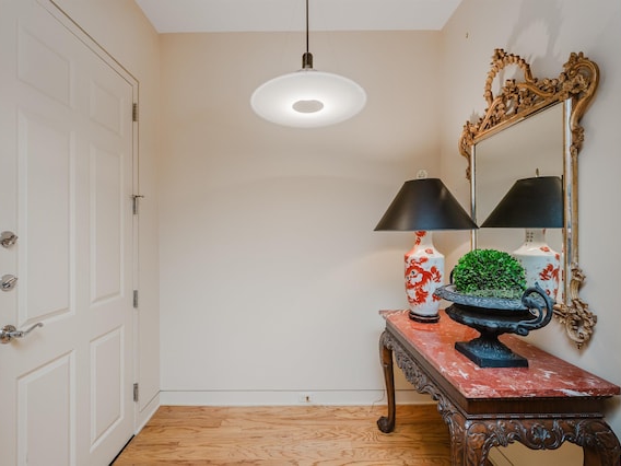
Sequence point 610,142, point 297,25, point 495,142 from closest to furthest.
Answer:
point 610,142, point 495,142, point 297,25

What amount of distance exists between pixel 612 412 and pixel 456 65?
207 centimetres

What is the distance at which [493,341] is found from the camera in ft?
3.77

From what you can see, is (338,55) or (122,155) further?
(338,55)

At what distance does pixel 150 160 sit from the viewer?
2.08m

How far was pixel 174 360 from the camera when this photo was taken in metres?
2.19

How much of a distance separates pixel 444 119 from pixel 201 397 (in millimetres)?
2800

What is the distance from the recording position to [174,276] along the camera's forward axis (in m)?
2.19

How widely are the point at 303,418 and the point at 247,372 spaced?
1.71 ft

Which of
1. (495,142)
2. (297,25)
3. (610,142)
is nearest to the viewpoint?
(610,142)

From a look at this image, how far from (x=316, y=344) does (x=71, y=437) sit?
4.88 feet

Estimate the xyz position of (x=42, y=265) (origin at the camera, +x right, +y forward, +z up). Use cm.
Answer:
(-114, 119, -14)

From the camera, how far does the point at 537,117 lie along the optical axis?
4.37ft

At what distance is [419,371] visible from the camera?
4.35ft

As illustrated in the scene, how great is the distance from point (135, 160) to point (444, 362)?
209 cm

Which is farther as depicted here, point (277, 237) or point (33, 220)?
point (277, 237)

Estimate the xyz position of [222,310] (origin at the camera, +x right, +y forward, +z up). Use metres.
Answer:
(-0.68, 2.21, -0.59)

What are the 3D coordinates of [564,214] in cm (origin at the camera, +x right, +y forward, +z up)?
(100, 118, 7)

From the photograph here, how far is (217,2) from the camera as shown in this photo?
1.93 m

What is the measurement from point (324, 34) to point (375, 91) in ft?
1.92

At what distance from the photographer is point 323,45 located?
2238 mm

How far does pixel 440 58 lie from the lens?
2.27 metres
